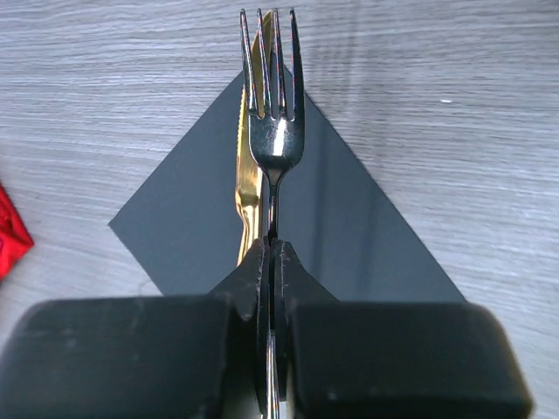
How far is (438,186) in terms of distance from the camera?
7.10 inches

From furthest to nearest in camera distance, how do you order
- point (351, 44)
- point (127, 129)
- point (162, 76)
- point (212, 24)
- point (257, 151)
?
point (127, 129) > point (162, 76) > point (212, 24) > point (351, 44) > point (257, 151)

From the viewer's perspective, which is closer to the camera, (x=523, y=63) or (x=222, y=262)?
(x=523, y=63)

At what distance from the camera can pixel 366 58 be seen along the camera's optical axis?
0.175 meters

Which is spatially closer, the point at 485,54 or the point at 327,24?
the point at 485,54

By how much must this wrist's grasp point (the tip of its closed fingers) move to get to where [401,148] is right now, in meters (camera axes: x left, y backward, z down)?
(-0.067, -0.032, -0.050)

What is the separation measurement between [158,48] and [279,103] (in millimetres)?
132

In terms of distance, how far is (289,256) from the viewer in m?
0.121

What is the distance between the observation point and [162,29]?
21.4cm

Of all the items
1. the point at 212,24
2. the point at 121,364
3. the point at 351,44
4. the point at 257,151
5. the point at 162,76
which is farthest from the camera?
the point at 162,76

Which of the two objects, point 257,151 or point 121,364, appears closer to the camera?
point 121,364

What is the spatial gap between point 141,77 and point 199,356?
0.232 metres

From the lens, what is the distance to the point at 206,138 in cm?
22.6

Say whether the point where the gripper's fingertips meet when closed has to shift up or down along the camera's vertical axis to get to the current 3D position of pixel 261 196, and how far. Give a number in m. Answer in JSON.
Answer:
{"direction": "up", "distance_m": 0.026}

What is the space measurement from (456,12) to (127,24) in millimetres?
196

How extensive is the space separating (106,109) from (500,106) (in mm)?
252

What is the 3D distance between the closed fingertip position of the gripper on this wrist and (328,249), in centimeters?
7.5

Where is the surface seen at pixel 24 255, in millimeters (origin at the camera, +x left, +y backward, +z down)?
(269, -354, 48)

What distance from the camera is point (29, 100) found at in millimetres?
281

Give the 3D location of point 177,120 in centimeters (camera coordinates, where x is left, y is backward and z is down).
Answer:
(7.0, -23.0, -6.0)

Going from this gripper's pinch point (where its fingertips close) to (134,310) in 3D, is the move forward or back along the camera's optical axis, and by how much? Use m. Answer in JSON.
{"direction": "back", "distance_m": 0.115}

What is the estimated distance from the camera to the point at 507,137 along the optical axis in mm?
162

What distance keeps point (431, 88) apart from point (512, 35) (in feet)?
0.123

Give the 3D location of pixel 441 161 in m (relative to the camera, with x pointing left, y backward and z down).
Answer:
(-0.083, -0.176, -0.024)

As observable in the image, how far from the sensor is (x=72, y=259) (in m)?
0.324

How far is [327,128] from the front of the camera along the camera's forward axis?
19.3 cm

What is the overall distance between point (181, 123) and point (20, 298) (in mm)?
318
